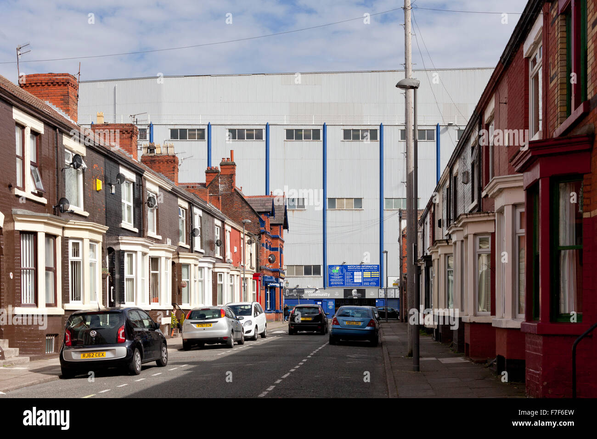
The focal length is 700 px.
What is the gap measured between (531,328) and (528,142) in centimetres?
286

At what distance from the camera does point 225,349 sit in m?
23.8

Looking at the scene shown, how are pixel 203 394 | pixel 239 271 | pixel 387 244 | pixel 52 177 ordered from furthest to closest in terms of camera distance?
pixel 387 244, pixel 239 271, pixel 52 177, pixel 203 394

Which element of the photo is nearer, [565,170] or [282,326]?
[565,170]

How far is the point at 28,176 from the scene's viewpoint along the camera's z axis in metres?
19.5

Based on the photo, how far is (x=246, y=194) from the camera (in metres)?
65.3

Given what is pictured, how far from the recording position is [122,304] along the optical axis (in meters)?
25.9

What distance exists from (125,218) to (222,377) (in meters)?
14.1

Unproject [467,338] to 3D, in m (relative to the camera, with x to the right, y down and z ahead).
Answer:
(4.75, 3.35, 19.59)

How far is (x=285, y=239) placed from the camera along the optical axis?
68125mm

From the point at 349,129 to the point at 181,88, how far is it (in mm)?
16253

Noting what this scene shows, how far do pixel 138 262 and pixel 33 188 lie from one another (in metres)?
7.79

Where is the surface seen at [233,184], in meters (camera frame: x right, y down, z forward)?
(-5.27, -2.79, 56.03)

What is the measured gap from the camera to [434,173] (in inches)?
2511

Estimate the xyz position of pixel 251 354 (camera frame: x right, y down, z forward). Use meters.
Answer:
(-1.43, 4.08, 21.09)

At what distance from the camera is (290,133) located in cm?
6494

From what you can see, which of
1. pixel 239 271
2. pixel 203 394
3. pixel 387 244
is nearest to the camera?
pixel 203 394

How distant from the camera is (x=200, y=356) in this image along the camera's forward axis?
20.9 meters

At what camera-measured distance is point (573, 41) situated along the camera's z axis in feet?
34.0

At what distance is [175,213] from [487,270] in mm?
18916

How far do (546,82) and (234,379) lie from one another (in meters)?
8.17

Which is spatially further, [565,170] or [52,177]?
[52,177]

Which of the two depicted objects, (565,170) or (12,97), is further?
(12,97)
